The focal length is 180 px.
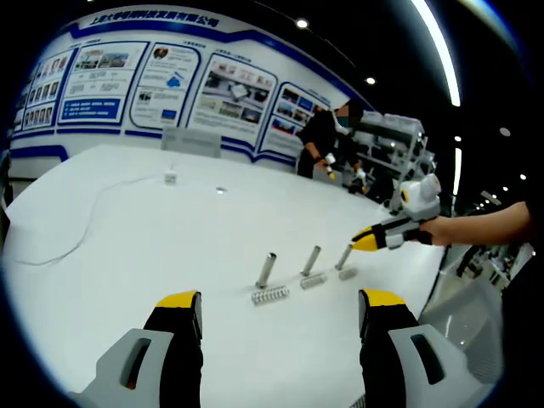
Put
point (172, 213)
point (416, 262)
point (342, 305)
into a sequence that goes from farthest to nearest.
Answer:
1. point (416, 262)
2. point (172, 213)
3. point (342, 305)

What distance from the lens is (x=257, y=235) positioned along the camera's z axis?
0.374 meters

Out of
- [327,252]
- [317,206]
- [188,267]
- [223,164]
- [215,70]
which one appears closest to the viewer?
[188,267]

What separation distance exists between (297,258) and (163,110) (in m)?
2.132

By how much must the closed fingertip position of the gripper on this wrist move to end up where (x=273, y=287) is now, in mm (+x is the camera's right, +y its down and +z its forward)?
(-9, 58, 131)

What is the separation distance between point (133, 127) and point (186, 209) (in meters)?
1.990

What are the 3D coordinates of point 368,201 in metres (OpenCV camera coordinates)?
(0.857, -0.067, 1.539)

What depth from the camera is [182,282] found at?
0.195 metres

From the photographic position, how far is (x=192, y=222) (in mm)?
332

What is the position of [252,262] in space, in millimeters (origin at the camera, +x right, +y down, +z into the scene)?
(-40, 89, 286)

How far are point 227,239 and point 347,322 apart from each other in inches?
9.84

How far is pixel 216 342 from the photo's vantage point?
0.139m

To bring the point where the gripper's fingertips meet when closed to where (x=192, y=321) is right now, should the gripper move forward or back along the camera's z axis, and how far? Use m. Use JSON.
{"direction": "back", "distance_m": 0.048}

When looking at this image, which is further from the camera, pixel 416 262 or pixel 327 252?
pixel 416 262

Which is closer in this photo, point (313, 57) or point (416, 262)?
point (416, 262)

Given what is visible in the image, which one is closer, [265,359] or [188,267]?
[265,359]

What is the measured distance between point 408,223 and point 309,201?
0.536 metres

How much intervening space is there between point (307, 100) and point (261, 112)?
2.480 feet

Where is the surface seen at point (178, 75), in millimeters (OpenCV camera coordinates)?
(-1104, -1493, 1380)

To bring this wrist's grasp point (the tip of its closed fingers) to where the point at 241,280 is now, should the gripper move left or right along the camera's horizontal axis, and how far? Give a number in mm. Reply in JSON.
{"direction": "left", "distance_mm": 54}

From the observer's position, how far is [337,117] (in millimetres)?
1416

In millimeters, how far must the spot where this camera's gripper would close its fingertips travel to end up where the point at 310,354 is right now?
119

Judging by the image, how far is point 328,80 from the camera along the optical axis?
226.0 centimetres

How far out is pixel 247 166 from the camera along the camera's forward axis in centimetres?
110.7

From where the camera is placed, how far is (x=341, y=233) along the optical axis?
1.759 ft

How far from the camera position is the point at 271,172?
112.9 centimetres

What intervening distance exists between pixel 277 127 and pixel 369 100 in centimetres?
218.9
